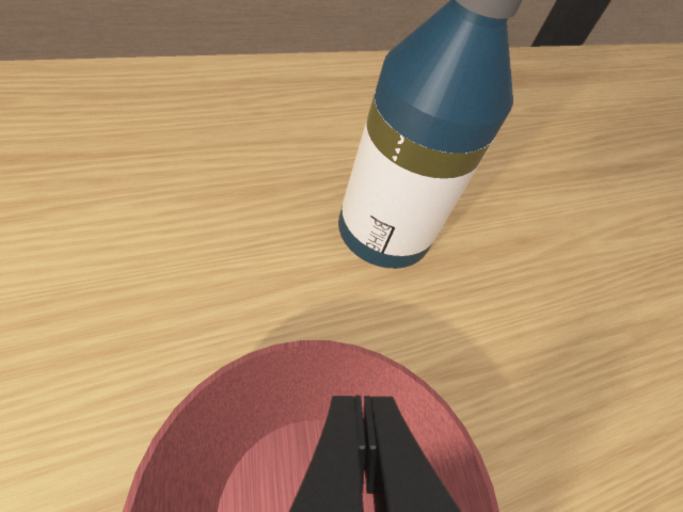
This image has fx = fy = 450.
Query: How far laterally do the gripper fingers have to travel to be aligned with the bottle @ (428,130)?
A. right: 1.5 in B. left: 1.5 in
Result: A.
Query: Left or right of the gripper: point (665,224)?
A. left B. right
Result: B.
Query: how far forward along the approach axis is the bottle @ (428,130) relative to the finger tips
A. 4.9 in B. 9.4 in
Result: A.
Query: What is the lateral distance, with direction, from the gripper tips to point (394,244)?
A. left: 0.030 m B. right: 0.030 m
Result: B.
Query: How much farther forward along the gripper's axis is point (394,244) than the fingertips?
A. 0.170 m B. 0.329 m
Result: A.
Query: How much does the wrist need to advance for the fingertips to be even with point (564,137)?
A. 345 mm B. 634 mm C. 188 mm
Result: A.
